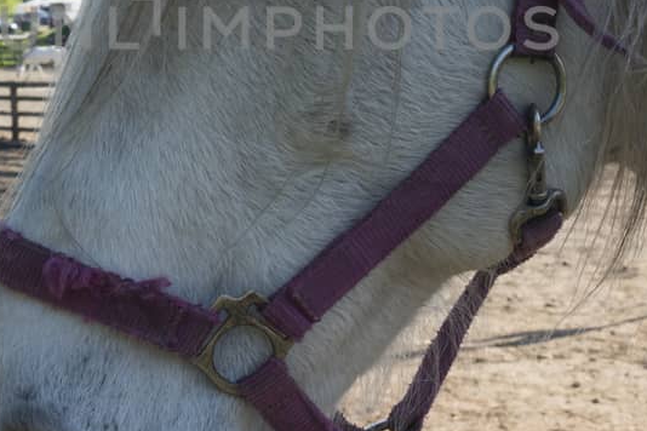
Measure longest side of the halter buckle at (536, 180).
7.2 cm.
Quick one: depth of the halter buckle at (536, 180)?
Looks like 68.3 cm.
